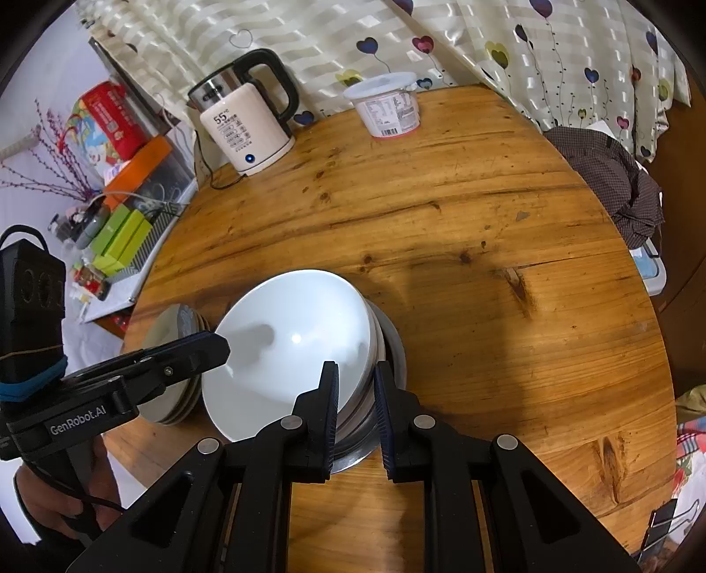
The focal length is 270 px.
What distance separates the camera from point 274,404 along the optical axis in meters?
0.156

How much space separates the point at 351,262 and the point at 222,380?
6.29 inches

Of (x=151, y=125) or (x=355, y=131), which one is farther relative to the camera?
(x=151, y=125)

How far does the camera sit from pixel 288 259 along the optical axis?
0.299 m

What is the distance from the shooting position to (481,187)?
0.249 meters

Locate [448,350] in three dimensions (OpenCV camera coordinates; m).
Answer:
(0.069, 0.036, 0.182)

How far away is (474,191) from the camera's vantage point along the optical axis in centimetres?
25.0

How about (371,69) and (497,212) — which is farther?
(371,69)

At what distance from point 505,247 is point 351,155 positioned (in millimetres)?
282

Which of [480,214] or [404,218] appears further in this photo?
[404,218]

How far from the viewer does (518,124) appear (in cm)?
28.8

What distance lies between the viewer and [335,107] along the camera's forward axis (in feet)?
1.692

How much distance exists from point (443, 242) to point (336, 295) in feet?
0.423

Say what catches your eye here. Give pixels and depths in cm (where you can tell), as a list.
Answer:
- white bowls (291,344): 17.5 cm
- steel bowl (390,348)

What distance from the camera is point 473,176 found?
0.261 m

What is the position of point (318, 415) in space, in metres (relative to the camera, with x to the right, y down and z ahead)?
(-0.011, 0.038, 0.083)

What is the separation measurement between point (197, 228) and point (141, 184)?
14.04 inches

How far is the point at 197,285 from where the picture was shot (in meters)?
0.355
